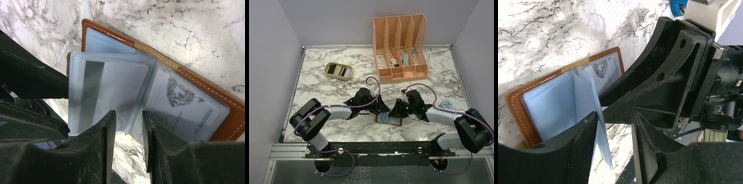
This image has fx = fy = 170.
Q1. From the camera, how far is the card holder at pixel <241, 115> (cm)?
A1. 9.4 centimetres

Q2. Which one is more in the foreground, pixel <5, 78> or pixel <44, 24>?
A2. pixel <5, 78>

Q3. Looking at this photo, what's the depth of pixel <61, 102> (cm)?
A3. 32.8 centimetres

